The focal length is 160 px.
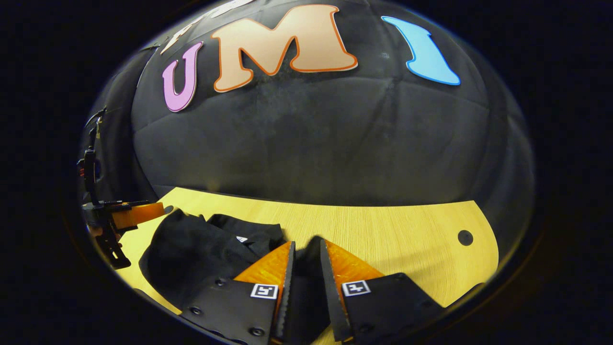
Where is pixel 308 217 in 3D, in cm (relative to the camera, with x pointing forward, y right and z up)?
(32.5, 1.4, -7.0)

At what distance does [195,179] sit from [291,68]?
19.61 inches

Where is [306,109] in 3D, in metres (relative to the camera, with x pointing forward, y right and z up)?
(0.288, 0.009, 0.180)

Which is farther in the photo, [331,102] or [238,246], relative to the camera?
[331,102]

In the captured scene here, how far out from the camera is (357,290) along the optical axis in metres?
0.062

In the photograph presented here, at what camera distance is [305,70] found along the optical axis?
0.237 meters

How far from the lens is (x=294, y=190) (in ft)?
1.319

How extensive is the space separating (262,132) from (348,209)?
275 millimetres

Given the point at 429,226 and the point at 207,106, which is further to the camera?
the point at 207,106

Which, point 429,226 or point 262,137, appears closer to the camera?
point 429,226

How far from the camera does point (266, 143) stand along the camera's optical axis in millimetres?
348

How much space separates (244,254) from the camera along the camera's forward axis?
21.8 cm

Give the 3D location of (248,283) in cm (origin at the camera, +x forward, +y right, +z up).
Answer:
(6.9, -3.0, -6.1)

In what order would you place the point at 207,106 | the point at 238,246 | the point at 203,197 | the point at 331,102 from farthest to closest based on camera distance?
the point at 203,197, the point at 207,106, the point at 331,102, the point at 238,246

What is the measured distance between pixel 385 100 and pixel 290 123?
208 mm

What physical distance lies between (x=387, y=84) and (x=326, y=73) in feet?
0.414

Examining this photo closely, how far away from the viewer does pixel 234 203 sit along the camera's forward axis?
39.2 cm

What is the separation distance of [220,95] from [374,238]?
0.498 m

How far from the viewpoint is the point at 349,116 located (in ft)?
0.907

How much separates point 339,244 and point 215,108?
453mm

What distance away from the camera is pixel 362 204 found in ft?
1.231

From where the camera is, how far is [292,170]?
1.220 ft

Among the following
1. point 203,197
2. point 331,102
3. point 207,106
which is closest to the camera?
point 331,102
